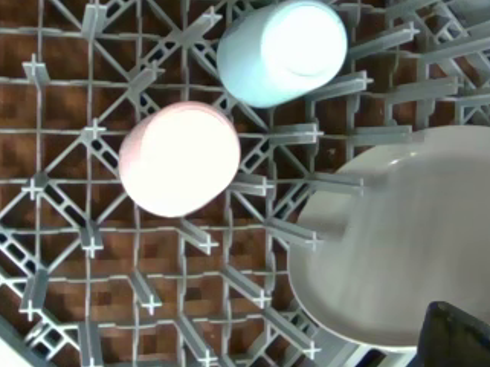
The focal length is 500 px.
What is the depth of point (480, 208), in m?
0.341
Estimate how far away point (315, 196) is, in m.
0.419
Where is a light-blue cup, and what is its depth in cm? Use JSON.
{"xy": [283, 46], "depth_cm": 30.6}
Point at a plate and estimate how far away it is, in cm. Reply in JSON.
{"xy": [457, 231], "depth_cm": 34.7}
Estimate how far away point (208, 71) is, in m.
0.401
